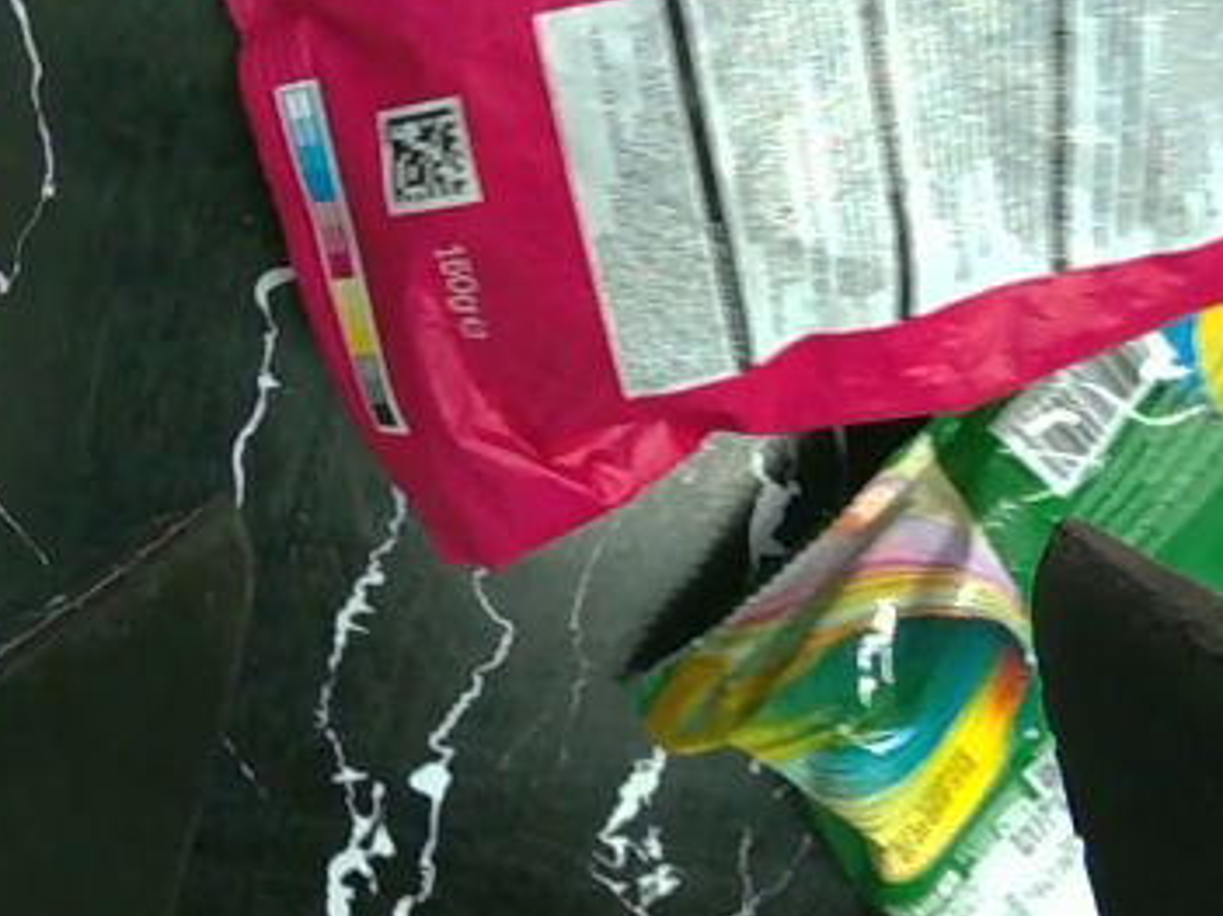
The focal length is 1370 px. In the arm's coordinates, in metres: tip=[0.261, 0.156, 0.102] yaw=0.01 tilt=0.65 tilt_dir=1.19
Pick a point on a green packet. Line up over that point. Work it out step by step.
Green packet: at (872, 673)
Spot straight below the gripper: (526, 398)
Error right in the picture ≈ 0.058 m
Error up in the picture ≈ -0.054 m
Picture right, in the arm's axes = (cos(yaw), sin(yaw)) = (cos(0.01), sin(0.01)) = (1.000, 0.010)
Picture up, in the arm's axes = (-sin(yaw), cos(yaw)) = (-0.010, 1.000)
Move = error right × picture right + error up × picture up = 0.058 × (1.000, 0.010) + (-0.054) × (-0.010, 1.000) = (0.059, -0.053) m
Target = tip + move = (0.261, 0.156) + (0.059, -0.053) = (0.320, 0.103) m
Length of the move = √(0.059² + (-0.053)²) = 0.079 m
Already lined up (within 0.02 m)? 0.079 ≥ 0.02, so no
